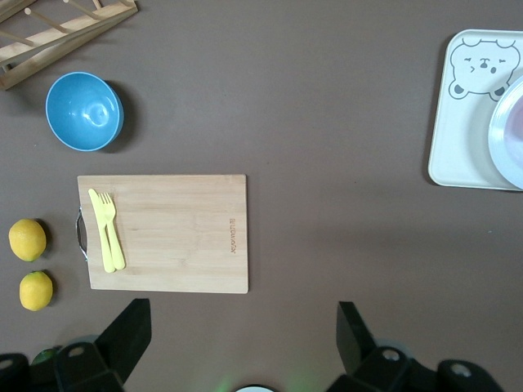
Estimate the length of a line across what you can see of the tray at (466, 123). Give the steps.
Physical size ≈ 27.3 cm
Edges: (474, 187), (476, 29)
Size in the image = √((476 - 474)² + (187 - 29)²) = 158 px
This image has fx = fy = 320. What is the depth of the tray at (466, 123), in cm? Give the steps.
Distance = focal length × physical size / size in the image = 320 × 27.3 / 158 = 55.3 cm
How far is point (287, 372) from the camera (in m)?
0.67
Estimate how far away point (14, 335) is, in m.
0.70
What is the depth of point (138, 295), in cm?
66.0
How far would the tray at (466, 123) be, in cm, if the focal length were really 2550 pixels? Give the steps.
Distance = focal length × physical size / size in the image = 2550 × 27.3 / 158 = 440.6 cm
